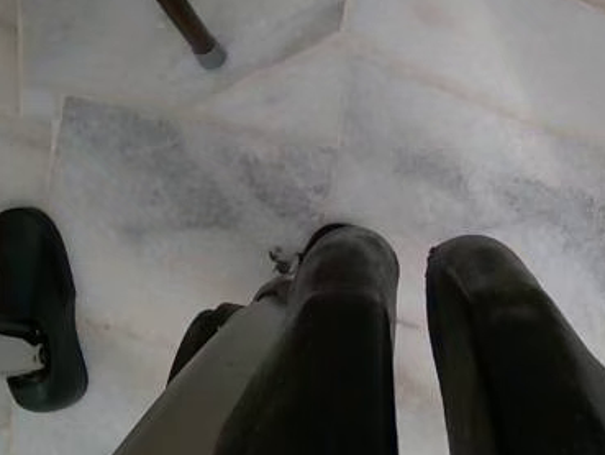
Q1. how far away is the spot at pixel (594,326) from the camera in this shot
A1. ~61.1 centimeters.

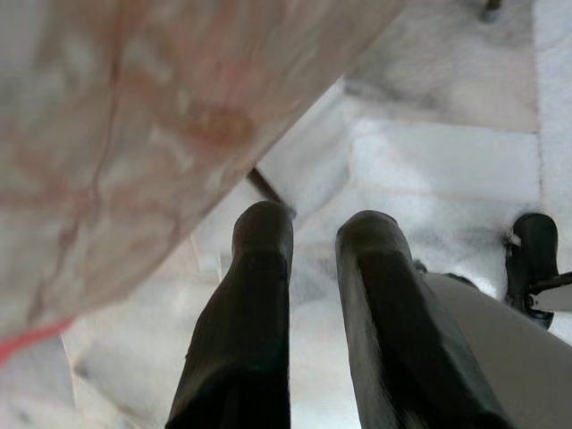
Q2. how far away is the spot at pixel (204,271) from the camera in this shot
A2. ~68.5 centimeters.

